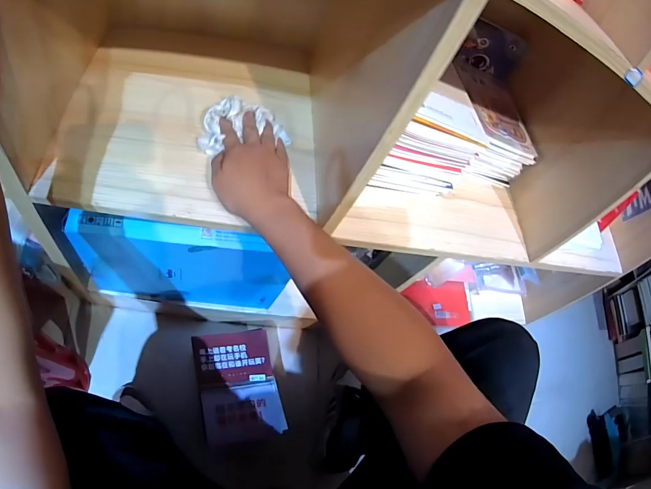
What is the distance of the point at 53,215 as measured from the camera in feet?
1.566

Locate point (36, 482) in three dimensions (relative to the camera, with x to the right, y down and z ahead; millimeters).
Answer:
(-189, 175, 173)

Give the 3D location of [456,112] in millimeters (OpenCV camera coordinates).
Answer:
(178, -167, 466)

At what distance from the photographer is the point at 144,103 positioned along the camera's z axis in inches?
19.46

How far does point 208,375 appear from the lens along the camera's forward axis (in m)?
0.659

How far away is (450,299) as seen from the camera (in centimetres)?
81.7

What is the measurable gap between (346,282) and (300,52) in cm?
50.3

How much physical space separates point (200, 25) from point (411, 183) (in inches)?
18.43

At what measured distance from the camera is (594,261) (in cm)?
66.8

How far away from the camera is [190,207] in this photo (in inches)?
17.65

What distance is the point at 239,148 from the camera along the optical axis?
45.8 cm

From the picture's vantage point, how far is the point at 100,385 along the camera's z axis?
686 millimetres

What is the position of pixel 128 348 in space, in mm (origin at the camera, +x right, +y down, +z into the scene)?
(-427, 239, 753)

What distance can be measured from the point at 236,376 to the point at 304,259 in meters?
0.397

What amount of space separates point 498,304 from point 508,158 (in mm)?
537

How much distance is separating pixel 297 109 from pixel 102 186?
0.329 metres

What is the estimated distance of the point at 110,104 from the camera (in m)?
0.477

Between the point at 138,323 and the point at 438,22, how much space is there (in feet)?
2.683
